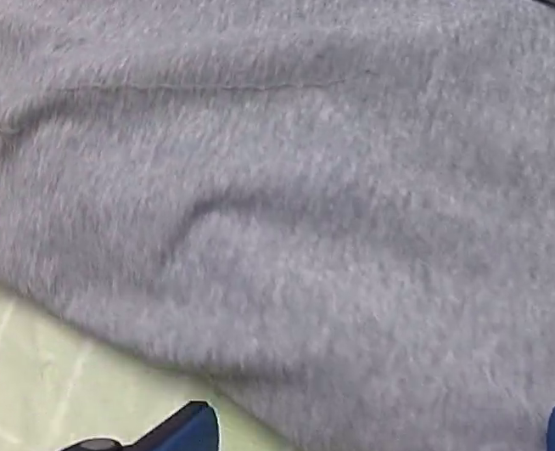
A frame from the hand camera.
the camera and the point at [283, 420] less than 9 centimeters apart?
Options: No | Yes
No
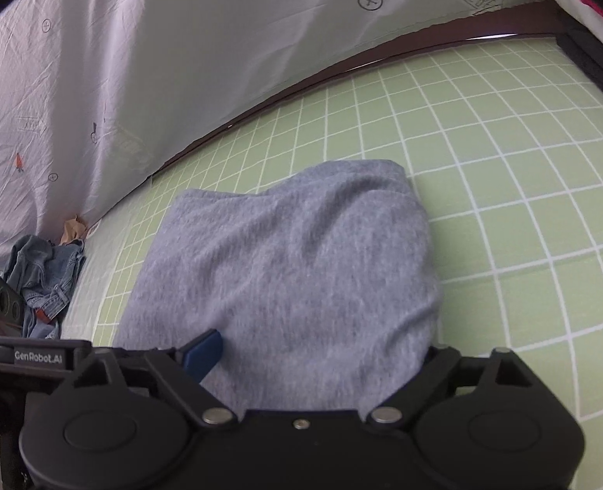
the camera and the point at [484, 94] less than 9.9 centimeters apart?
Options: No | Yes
No
